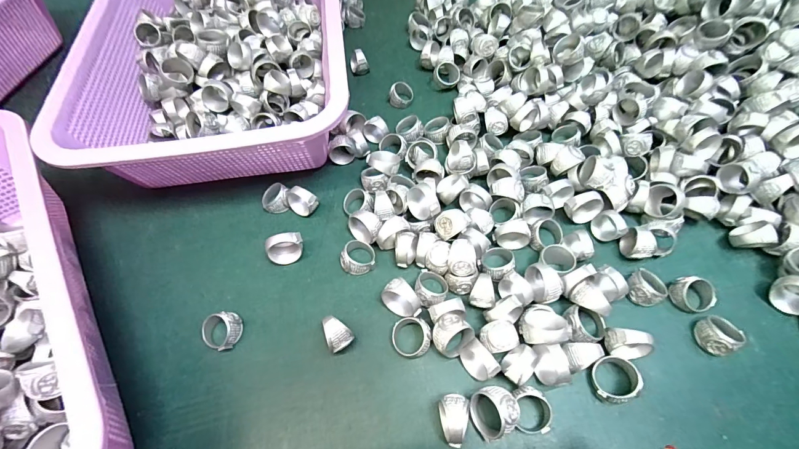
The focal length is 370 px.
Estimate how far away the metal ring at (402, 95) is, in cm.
37.2
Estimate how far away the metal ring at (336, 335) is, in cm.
25.2
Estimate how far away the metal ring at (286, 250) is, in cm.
28.6
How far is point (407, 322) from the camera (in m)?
0.244
